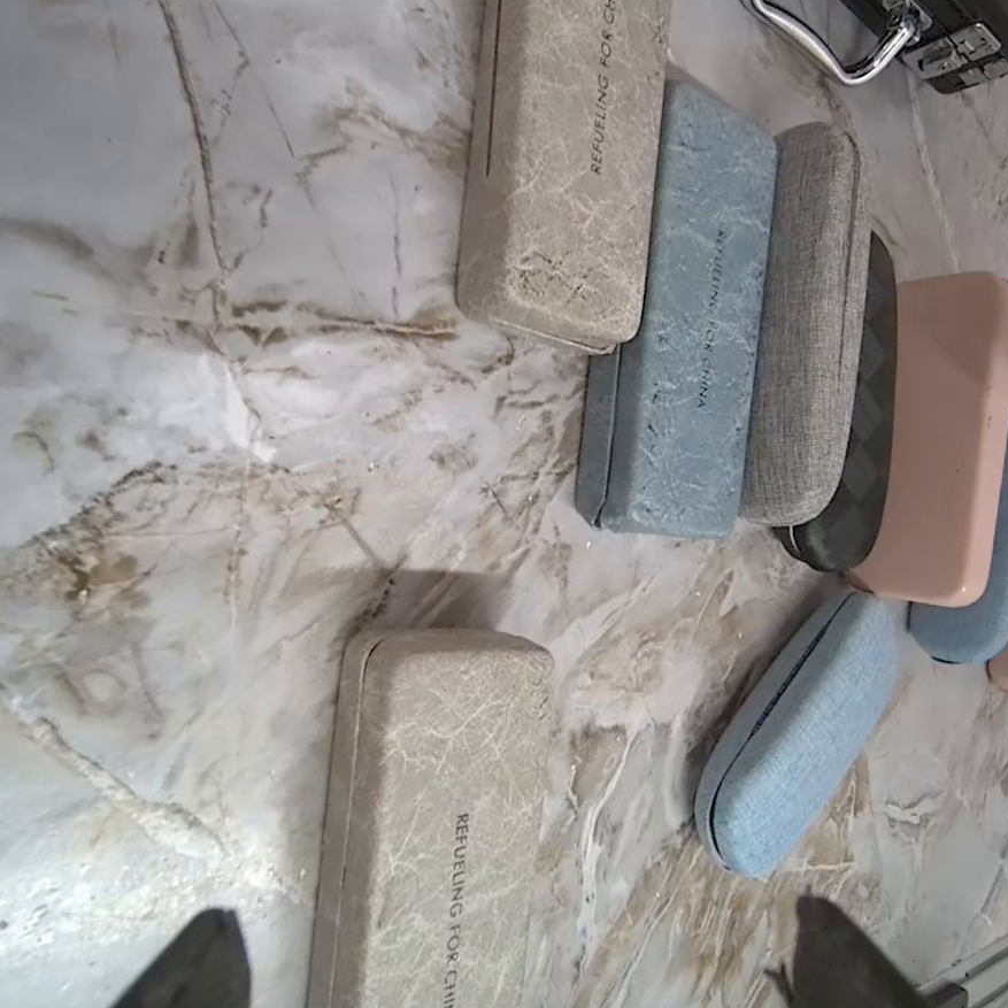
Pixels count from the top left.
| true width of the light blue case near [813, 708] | 0.06 m |
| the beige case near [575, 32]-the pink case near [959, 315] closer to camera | the beige case |
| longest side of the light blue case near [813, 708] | 0.15 m |
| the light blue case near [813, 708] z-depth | 0.37 m |
